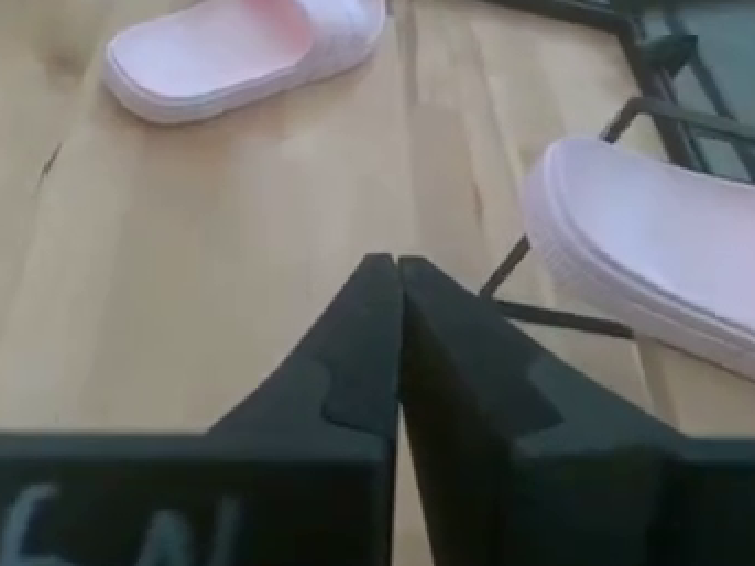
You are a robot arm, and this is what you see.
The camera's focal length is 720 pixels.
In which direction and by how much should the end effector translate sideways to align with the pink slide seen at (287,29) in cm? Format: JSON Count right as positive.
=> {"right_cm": -3.9}
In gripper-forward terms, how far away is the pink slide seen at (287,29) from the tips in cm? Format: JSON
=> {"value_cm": 43.3}
